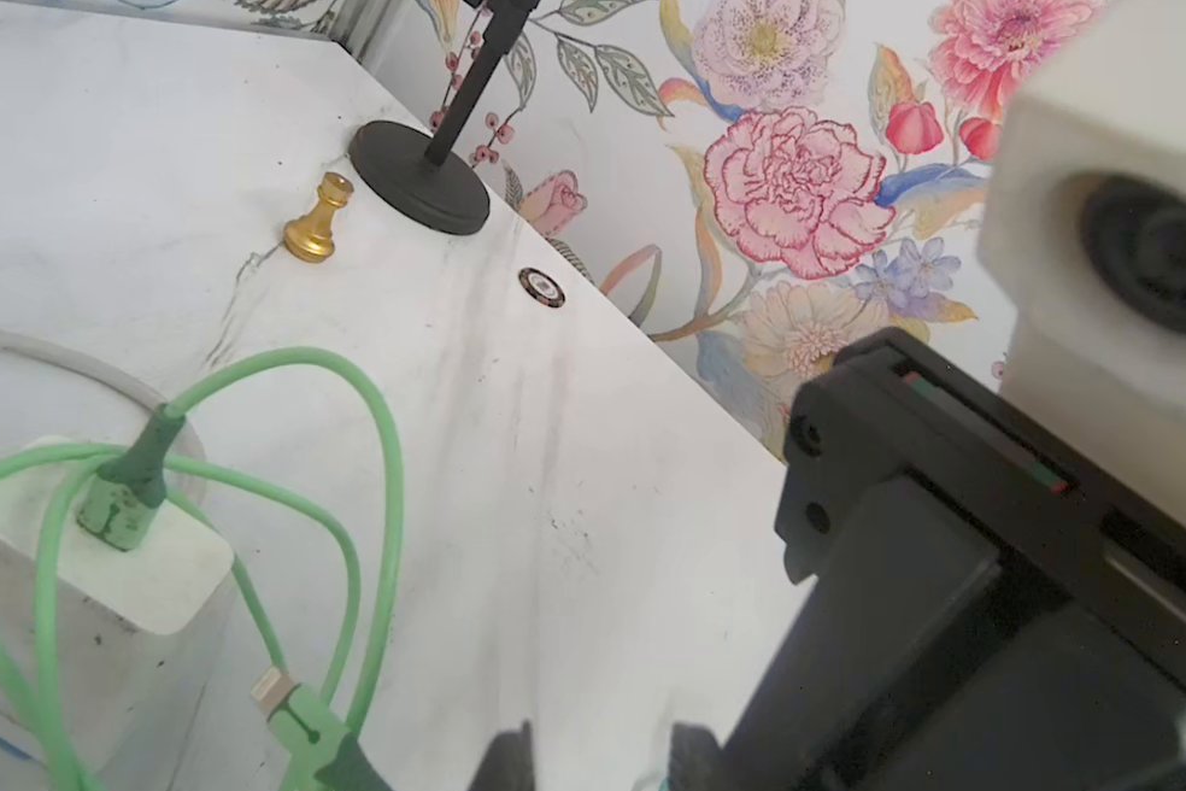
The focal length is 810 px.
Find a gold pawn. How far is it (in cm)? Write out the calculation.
Pixel: (307, 238)
Edges: (296, 255), (351, 185)
Size in pixels = sqrt((351 - 296)^2 + (255 - 185)^2) = 89 px
Real size ≈ 4.9 cm
Distance from the camera = focal length * real size / size in pixels = 810 * 4.9 / 89 = 44.6 cm
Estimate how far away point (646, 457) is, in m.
0.532
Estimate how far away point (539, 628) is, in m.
0.364
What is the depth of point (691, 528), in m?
0.503
